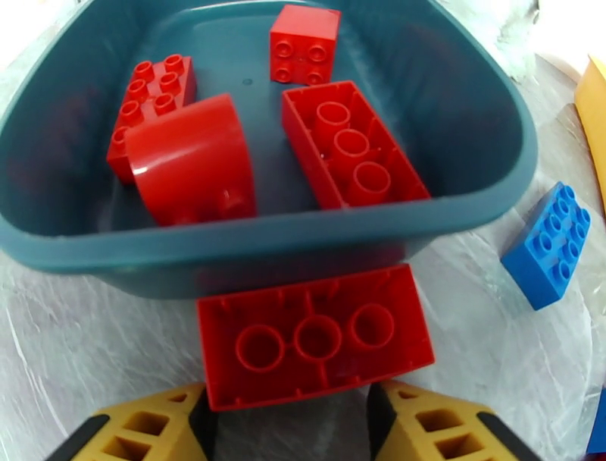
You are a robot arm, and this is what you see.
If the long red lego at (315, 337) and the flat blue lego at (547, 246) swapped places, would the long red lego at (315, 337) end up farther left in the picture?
no
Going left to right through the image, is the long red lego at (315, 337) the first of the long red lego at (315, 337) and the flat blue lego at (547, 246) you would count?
yes
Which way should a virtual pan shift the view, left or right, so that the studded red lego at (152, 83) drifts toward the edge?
right
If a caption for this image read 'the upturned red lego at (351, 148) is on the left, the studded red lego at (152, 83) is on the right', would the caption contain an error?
yes
